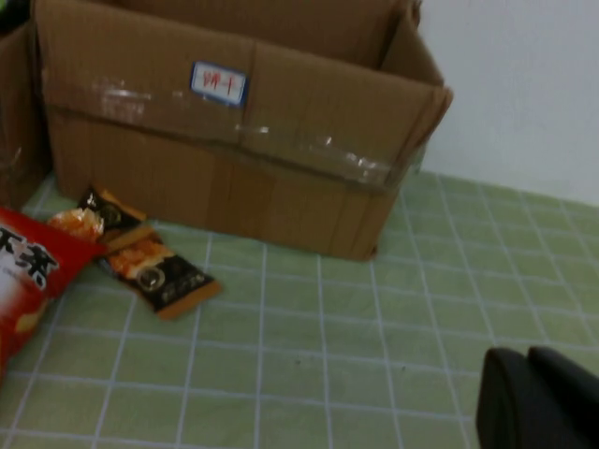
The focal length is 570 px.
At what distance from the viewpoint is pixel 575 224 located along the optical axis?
0.636m

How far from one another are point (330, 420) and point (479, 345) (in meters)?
0.153

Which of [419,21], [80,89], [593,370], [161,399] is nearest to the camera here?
[161,399]

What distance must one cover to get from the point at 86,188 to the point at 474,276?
35.4 cm

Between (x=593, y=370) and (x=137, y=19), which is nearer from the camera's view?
(x=137, y=19)

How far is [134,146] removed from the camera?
44.6cm

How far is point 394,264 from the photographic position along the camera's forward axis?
52.1 centimetres

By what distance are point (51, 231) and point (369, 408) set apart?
25.0 cm

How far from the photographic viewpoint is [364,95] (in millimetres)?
386

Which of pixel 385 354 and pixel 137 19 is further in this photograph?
pixel 385 354

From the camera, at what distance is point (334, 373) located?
1.357ft

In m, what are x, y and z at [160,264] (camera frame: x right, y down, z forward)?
(-0.105, 0.020, 0.433)

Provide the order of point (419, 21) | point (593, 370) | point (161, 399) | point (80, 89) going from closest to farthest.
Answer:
1. point (161, 399)
2. point (80, 89)
3. point (593, 370)
4. point (419, 21)

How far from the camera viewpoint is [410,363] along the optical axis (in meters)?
0.435

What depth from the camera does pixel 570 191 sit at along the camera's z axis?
2.182 feet

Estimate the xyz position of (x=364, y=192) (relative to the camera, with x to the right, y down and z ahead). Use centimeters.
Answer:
(5.3, -3.6, 45.0)

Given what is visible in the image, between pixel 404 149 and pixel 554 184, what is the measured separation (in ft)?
1.087

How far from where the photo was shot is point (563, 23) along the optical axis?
0.545 meters

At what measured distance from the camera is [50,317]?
0.402 meters

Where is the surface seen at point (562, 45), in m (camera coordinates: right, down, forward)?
(0.258, -0.188, 0.558)

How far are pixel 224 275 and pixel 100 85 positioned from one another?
0.171m

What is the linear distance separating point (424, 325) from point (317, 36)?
11.57 inches
